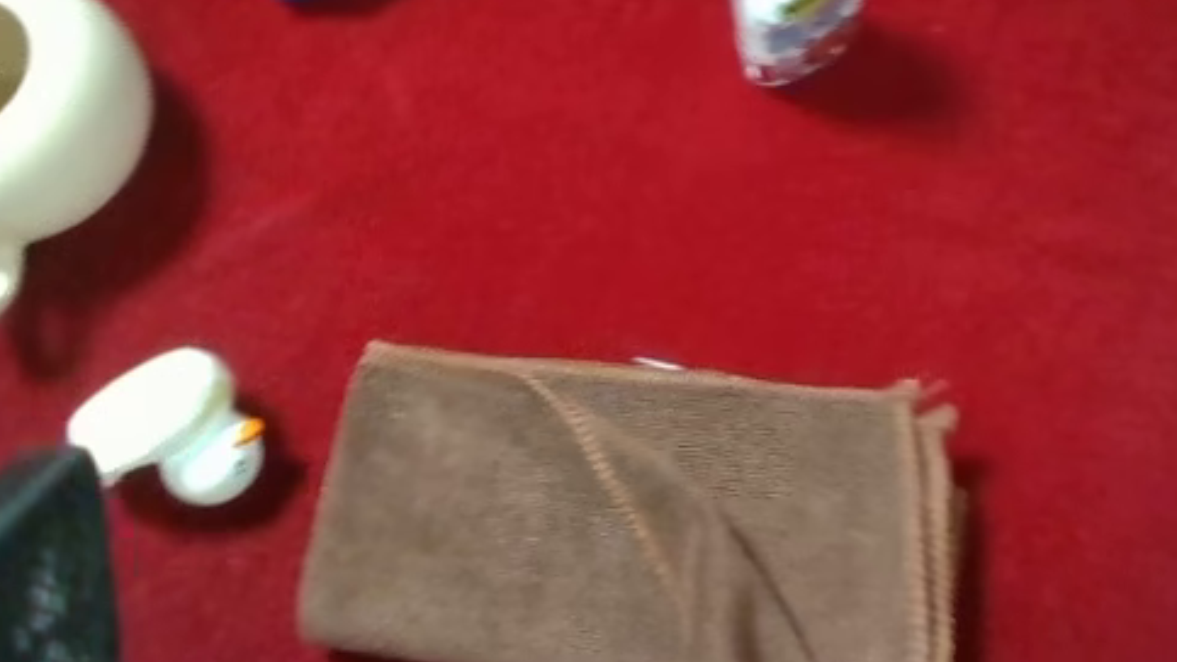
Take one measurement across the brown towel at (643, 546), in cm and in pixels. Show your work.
Actual size ≈ 17.6 cm
Opposite edges: (316, 521), (953, 571)
Size in the image = √((953 - 316)² + (571 - 521)²) = 639 px
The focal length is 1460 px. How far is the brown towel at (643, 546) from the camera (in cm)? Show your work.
Distance = focal length · actual size / size in the image = 1460 · 17.6 / 639 = 40.2 cm
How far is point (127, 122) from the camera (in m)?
0.46
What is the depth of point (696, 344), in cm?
44.7
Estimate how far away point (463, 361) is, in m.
0.43
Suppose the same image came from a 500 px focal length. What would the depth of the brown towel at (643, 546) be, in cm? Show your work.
Distance = focal length · actual size / size in the image = 500 · 17.6 / 639 = 13.8 cm
